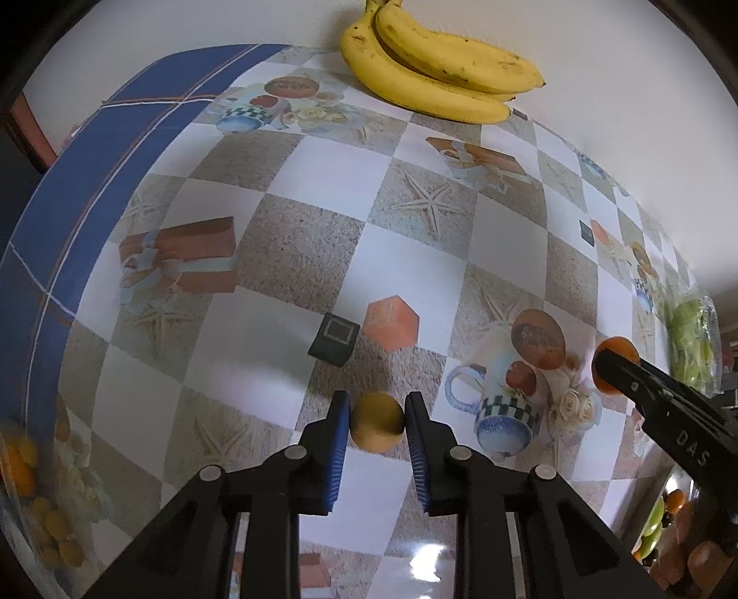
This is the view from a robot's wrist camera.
<question>How far is pixel (574, 191) from me, looking through this camera? Reply in plain English.</question>
<answer>It's roughly 21.6 cm from the lens.</answer>
<question>How far is pixel (366, 203) from me, looking through this camera? Reply in plain English.</question>
<answer>It's roughly 16.5 cm from the lens.</answer>
<question>How far is pixel (282, 198) from me, looking through this camera? Reply in plain English.</question>
<answer>It's roughly 15.7 cm from the lens.</answer>
<question>How far is pixel (280, 368) from me, looking through this camera? Reply in plain English.</question>
<answer>It's roughly 13.8 cm from the lens.</answer>
<question>How far is pixel (358, 485) from me, looking through this camera? Reply in plain English.</question>
<answer>It's roughly 13.1 cm from the lens.</answer>
<question>How far is pixel (530, 197) from me, looking through this camera? Reply in plain English.</question>
<answer>It's roughly 19.6 cm from the lens.</answer>
